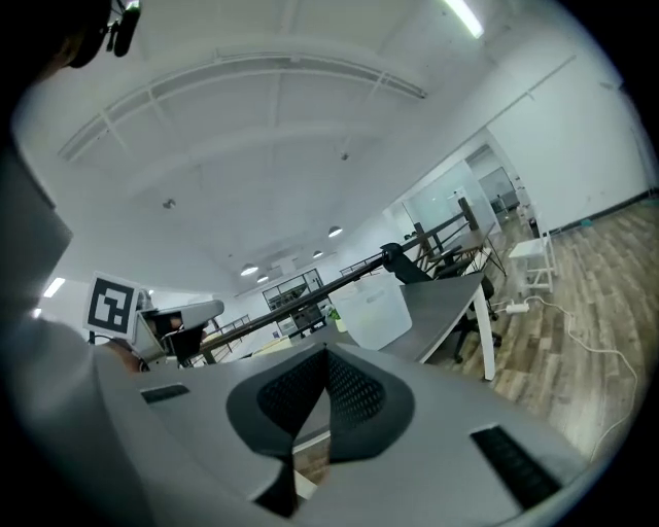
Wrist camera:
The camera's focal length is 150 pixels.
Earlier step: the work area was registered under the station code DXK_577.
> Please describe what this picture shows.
A wide-angle, tilted view shows an office-like room with white walls and ceiling, desks, dark chairs, a wood-look floor with a white cord, and a dark gripper in the foreground.
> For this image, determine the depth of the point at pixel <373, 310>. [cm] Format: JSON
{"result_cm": 52.0}
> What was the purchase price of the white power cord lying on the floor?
The price of the cord cannot be determined from the photo.
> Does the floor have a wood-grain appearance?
Yes, it does.
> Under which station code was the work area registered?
Station code DXK_577.
